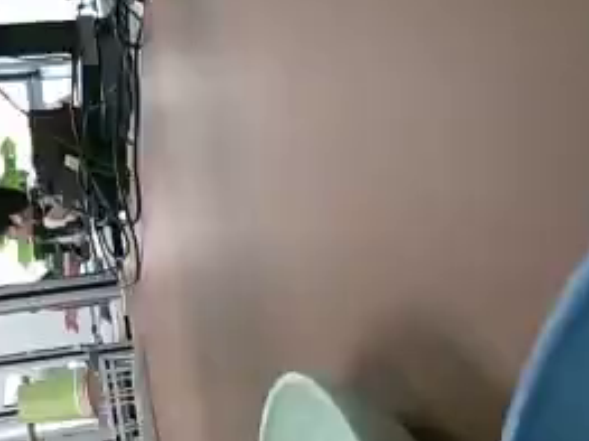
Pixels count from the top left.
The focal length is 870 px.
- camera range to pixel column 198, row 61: 528 millimetres
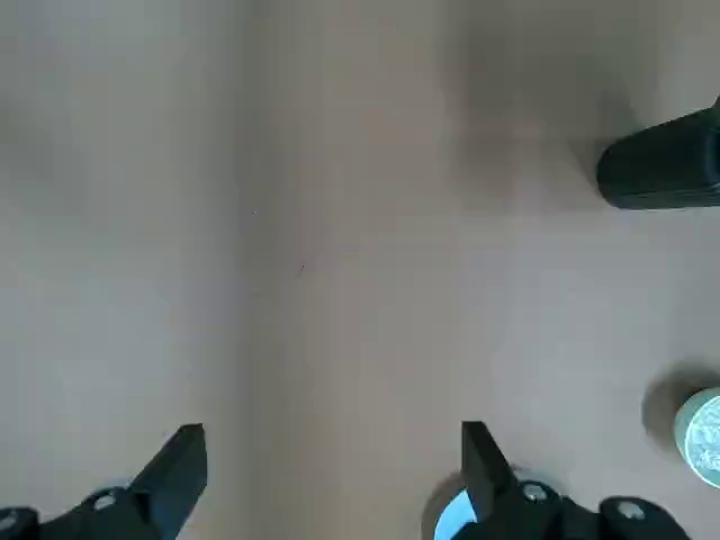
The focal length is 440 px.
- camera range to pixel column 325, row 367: 607 millimetres
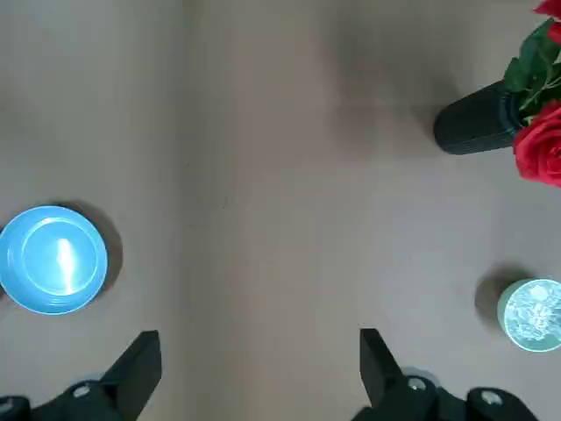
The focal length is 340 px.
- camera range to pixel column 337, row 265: 645 millimetres
